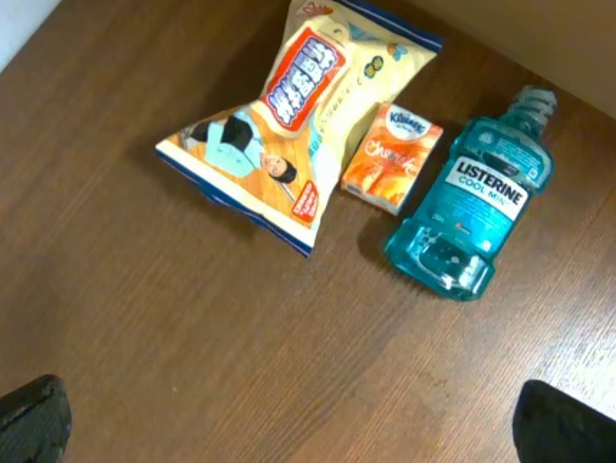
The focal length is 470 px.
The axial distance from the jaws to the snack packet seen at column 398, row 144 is 288 mm.
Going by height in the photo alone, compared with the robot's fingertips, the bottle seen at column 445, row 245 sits higher.
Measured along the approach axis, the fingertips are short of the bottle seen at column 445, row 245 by 236 mm.
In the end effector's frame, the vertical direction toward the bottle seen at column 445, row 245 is down.
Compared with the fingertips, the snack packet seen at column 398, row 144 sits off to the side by 83 mm to the right.
